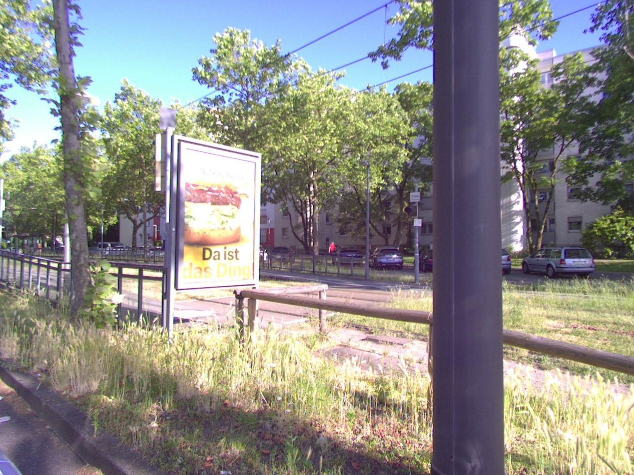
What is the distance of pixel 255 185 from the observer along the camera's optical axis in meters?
6.26

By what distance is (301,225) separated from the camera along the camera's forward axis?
51434mm

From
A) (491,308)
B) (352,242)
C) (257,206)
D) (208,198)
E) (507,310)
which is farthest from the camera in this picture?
(352,242)

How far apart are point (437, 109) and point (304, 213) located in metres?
49.2

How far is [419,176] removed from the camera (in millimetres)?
38496

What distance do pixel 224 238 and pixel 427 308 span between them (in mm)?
4824

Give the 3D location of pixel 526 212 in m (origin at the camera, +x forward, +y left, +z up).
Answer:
(38.95, -19.37, 2.23)

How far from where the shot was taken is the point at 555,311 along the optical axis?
8.77 meters

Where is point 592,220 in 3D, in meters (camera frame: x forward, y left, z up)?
(37.19, -24.34, 1.47)

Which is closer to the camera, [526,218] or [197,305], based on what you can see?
[197,305]

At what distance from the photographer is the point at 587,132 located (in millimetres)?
27264

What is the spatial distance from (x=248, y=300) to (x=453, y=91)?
908cm

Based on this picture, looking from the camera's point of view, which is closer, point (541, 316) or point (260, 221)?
point (260, 221)

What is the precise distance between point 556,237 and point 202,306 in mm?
38432

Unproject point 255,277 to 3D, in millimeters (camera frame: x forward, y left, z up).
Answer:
(6164, 916, -568)

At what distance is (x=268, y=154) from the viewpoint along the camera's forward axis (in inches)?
1026

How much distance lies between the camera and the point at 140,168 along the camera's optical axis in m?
34.3

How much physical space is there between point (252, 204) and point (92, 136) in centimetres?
229

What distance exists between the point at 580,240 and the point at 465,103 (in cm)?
4250

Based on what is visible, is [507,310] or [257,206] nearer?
[257,206]

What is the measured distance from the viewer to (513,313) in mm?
7797

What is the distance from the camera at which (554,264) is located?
19.5m

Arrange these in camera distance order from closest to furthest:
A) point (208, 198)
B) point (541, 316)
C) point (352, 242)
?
point (208, 198) < point (541, 316) < point (352, 242)
